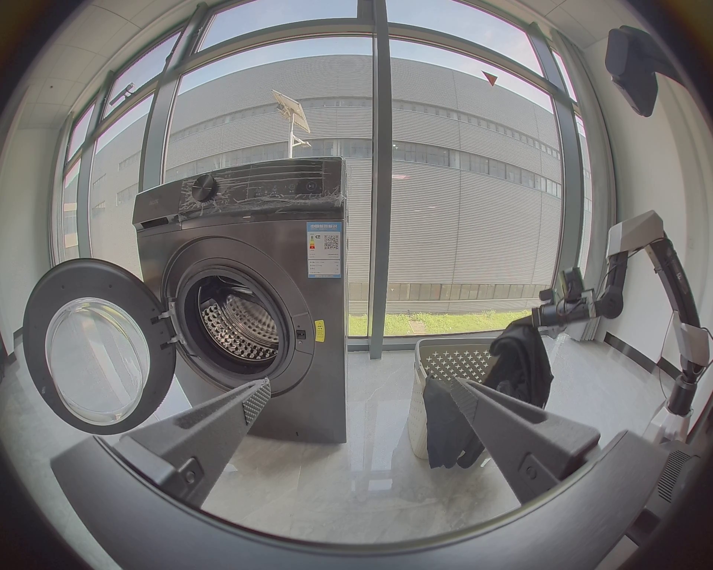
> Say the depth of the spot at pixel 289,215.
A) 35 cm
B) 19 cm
A) 35 cm
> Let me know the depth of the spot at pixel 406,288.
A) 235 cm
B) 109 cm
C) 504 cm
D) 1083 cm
B) 109 cm
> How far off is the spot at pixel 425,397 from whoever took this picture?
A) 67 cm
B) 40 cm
B) 40 cm
